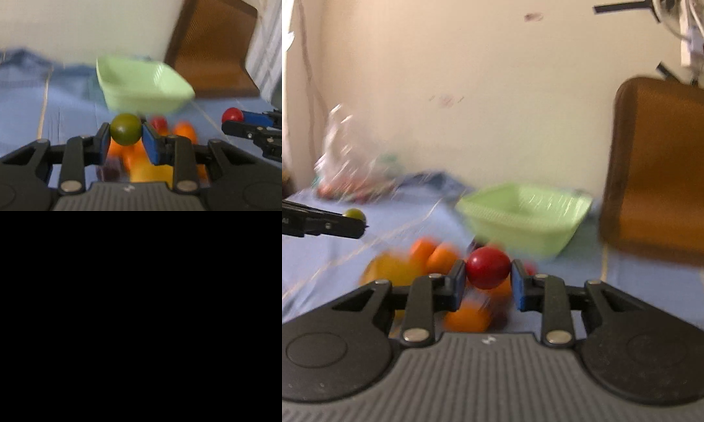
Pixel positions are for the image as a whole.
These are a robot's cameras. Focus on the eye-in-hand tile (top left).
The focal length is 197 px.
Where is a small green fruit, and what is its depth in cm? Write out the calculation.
Position in the image: (125, 129)
Edge pixels: (125, 113), (125, 146)
Apparent size = 146 - 113 = 33 px
Actual size: about 2.4 cm
Distance = focal length * actual size / apparent size = 197 * 2.4 / 33 = 14.3 cm
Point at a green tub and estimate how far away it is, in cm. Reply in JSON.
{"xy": [145, 85], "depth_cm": 46.9}
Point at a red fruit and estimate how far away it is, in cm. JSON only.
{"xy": [232, 115], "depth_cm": 21.6}
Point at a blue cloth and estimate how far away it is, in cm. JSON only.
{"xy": [5, 112], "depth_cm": 26.9}
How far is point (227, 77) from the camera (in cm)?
58.5
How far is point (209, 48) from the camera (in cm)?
55.3
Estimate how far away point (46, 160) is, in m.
0.08
